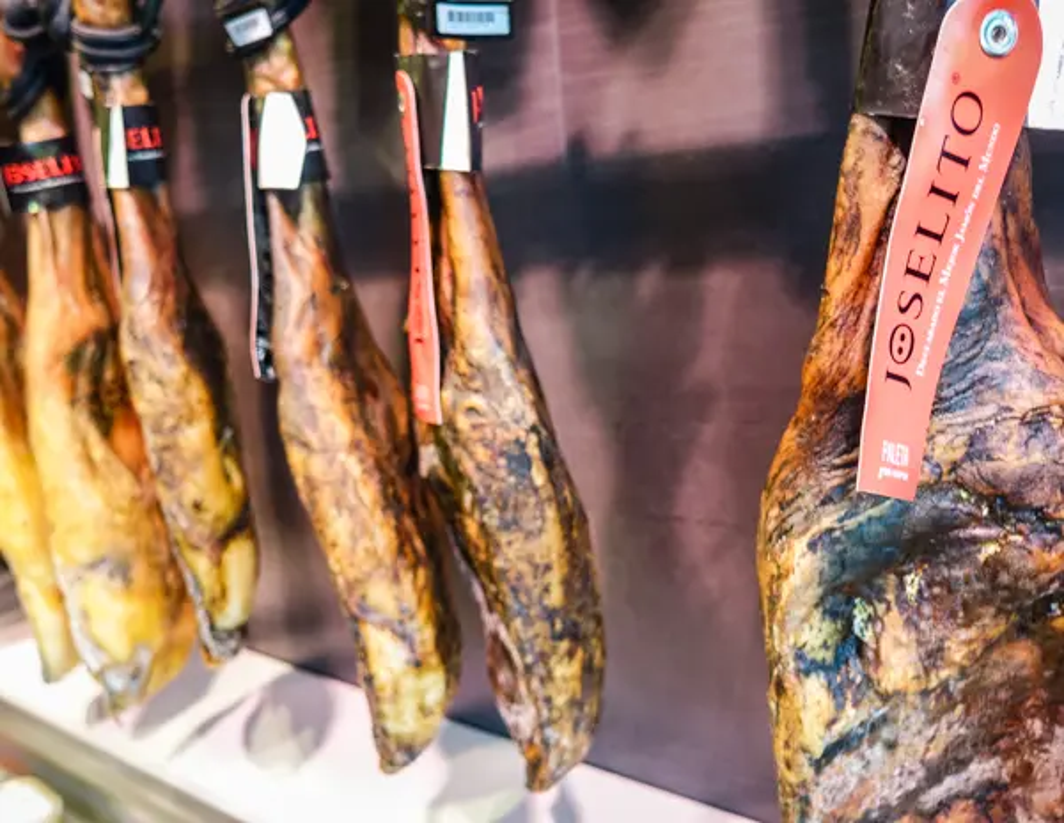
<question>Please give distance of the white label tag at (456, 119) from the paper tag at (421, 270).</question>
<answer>12.0cm</answer>
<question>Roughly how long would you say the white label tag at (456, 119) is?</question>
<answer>9.0cm</answer>
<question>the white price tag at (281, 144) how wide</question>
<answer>3.9cm</answer>
